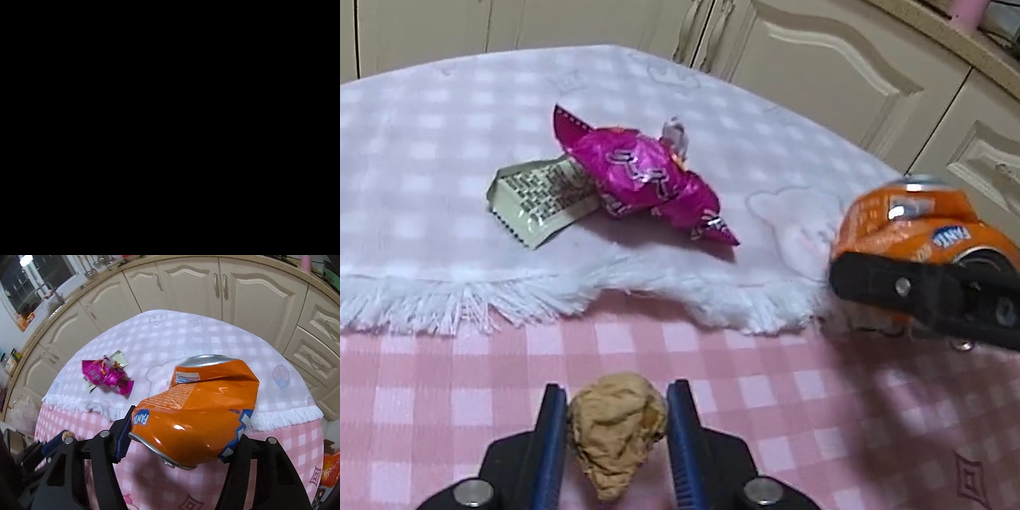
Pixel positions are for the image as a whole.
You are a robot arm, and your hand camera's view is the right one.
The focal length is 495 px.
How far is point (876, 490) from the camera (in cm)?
14.8
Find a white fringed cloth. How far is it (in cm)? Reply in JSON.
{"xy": [354, 164], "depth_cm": 19.5}
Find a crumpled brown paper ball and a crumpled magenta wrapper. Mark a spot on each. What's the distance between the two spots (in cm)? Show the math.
Crumpled brown paper ball: pixel (616, 434), depth ≈ 11.4 cm
Crumpled magenta wrapper: pixel (650, 180), depth ≈ 18.2 cm
Difference across the image ≈ 7.4 cm
Depth difference = 18.2 − 11.4 = 6.8 cm
Total distance = √(difference across the image² + depth difference²) = √(7.4² + 6.8²) = 10.0 cm
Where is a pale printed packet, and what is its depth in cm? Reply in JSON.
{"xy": [538, 200], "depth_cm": 19.3}
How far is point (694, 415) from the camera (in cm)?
10.4
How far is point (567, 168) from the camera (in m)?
0.208
